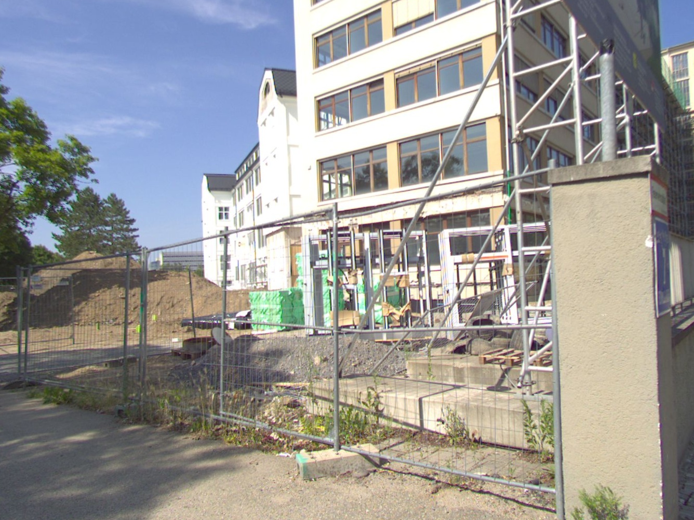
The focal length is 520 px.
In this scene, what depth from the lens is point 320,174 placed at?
3191cm

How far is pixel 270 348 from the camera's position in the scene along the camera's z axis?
9099 mm

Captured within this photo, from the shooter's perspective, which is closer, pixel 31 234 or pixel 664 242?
pixel 664 242

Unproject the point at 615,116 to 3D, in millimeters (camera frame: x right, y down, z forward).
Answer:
(1479, -767, 2848)

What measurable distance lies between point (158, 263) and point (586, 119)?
4.79 m

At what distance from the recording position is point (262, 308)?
17.5 metres

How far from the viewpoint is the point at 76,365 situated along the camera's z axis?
11596 millimetres

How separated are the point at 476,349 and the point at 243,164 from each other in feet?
240

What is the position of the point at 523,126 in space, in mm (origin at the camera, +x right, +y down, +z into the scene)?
(1488, -1092, 4367)

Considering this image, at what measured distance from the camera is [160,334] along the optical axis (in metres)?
18.0

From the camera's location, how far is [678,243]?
254cm

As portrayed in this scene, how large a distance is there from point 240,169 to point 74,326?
199 ft

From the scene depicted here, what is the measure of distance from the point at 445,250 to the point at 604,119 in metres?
8.27

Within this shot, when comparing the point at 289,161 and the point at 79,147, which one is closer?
the point at 79,147

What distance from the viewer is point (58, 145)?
82.0 feet

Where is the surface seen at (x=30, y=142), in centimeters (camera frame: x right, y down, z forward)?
(-1566, -565, 2582)

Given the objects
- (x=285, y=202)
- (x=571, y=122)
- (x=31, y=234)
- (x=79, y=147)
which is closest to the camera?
(x=571, y=122)

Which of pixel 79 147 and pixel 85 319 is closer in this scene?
pixel 85 319

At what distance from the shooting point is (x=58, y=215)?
22290mm

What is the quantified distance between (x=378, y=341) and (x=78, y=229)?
80.6 meters

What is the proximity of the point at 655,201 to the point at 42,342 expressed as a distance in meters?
18.1

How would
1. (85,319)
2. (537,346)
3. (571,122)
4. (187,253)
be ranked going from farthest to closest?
(85,319) > (537,346) > (187,253) > (571,122)

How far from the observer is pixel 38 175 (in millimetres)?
22348
